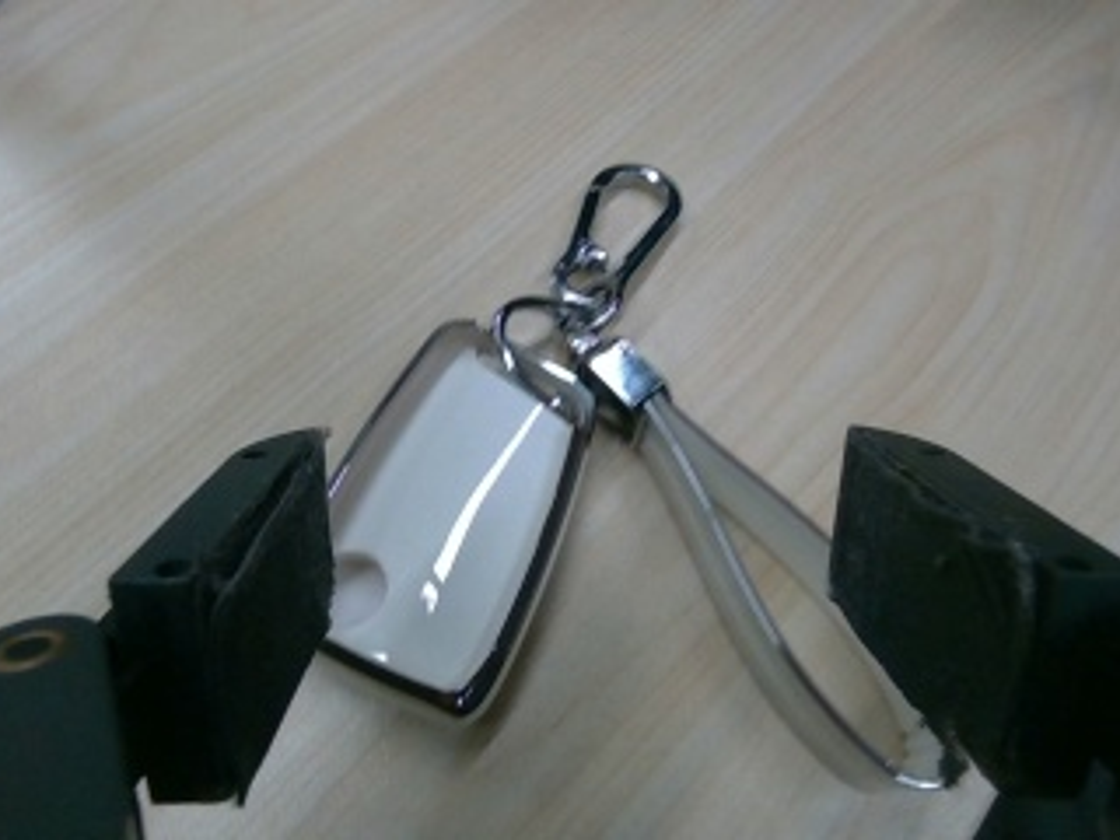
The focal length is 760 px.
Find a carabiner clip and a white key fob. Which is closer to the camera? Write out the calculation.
Carabiner clip: at (582, 260), depth ≈ 16.6 cm
White key fob: at (460, 467), depth ≈ 13.7 cm
Comparison: 13.7 < 16.6
Answer: white key fob
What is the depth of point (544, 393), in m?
0.14
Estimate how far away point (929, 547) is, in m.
0.08
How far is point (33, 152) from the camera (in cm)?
18.4
